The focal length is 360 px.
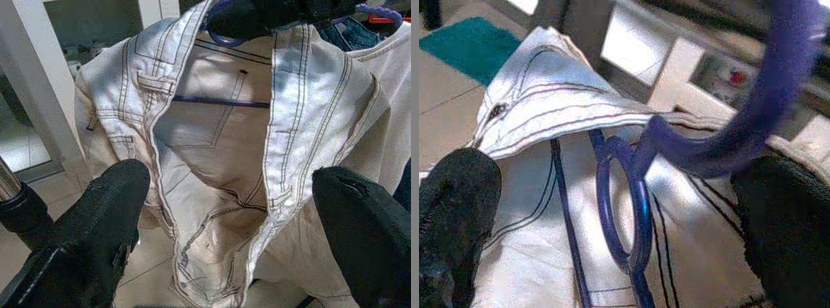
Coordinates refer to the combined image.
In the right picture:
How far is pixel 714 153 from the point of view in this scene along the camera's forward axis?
0.079 meters

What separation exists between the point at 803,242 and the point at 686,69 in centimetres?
68.2

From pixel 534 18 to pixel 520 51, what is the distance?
0.997 m

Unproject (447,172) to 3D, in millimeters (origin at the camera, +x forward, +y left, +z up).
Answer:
(78, 40, -4)

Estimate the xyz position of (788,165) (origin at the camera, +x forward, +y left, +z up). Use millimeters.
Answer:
(88, -38, -3)

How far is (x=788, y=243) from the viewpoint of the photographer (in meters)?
0.078

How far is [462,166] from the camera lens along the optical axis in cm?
8.2

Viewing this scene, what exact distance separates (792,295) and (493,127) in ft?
0.434

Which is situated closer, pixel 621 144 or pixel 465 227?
pixel 465 227

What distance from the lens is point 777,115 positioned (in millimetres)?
63

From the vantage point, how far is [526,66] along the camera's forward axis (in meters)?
0.180

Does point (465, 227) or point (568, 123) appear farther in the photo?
point (568, 123)

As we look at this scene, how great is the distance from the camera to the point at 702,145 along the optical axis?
81 mm

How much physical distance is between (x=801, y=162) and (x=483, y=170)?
87 mm

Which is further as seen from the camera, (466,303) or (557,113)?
(557,113)

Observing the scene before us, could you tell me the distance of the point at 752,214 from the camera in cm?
9.1

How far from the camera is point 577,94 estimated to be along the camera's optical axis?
13.7 centimetres
